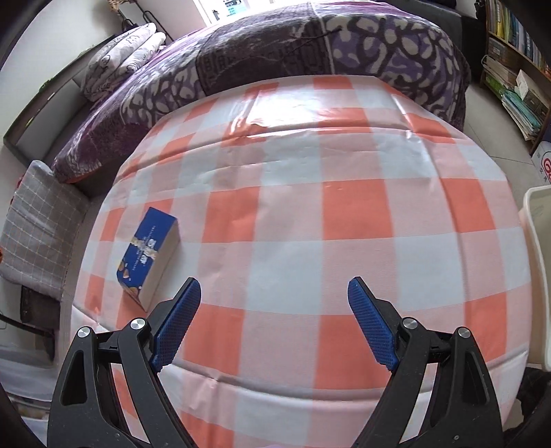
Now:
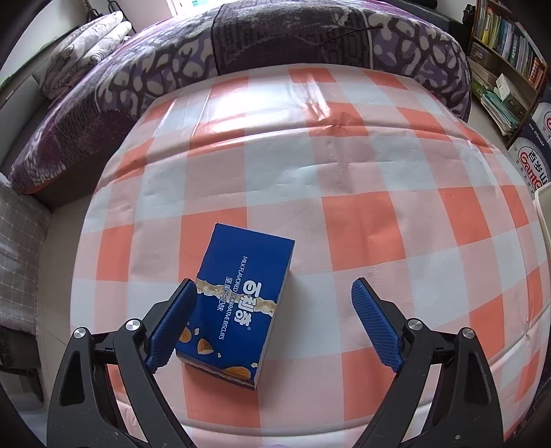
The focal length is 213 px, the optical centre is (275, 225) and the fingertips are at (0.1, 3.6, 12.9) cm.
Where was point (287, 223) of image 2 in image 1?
[187, 208]
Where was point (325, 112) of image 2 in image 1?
[240, 126]
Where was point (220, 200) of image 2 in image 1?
[163, 194]
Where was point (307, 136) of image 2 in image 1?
[218, 147]
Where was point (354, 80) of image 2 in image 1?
[295, 89]
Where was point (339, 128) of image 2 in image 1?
[244, 138]
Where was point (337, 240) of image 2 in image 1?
[210, 221]
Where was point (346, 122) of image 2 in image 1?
[251, 132]
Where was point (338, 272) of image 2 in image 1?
[204, 244]
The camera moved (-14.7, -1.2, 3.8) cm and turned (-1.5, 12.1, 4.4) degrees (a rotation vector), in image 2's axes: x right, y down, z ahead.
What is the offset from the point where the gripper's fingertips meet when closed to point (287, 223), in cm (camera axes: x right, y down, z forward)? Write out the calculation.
In image 1: (187, 208)
Lens distortion: small
With the camera's turn undone = (187, 208) rotated by (1.5, -12.1, -4.4) degrees = (127, 209)
Parallax in x = 127 - 287 = -160 px
Pixels from centre = 127 - 275 = -148 px
Depth = (focal length · move right - pixels from centre · move ahead) / parallax = (213 · (-14.7) - (-148) · 3.8) / (-160) = (-3131.1 - (-562.4)) / (-160) = -2568.7 / (-160) = 16.1 cm
Right of the camera = (x - centre x) · depth / focal length = (287 - 275) · 16.1 / 213 = 0.9 cm
Down from the camera = (y - centre y) · depth / focal length = (223 - 225) · 16.1 / 213 = -0.2 cm
From the fingertips = (right, down, depth) - fingertips = (0.9, -0.2, 16.1) - (0.1, 3.6, 12.9) = (0.8, -3.8, 3.2) cm
Would the fingertips close on that exact spot? no
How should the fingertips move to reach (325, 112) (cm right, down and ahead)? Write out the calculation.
In image 1: (240, 126)
Lens distortion: large, but it mostly cancels out here
With the camera's turn undone = (240, 126) rotated by (1.5, -12.1, -4.4) degrees = (182, 117)
Parallax in x = 182 - 325 = -143 px
Pixels from centre = 182 - 275 = -93 px
Depth = (focal length · move right - pixels from centre · move ahead) / parallax = (213 · (-14.7) - (-93) · 3.8) / (-143) = (-3131.1 - (-353.4)) / (-143) = -2777.7 / (-143) = 19.4 cm
Right of the camera ≈ 5.2 cm
Down from the camera ≈ -11.6 cm
From the fingertips = (right, down, depth) - fingertips = (5.2, -11.6, 19.4) - (0.1, 3.6, 12.9) = (5.1, -15.2, 6.5) cm
Would the fingertips close on that exact spot? no
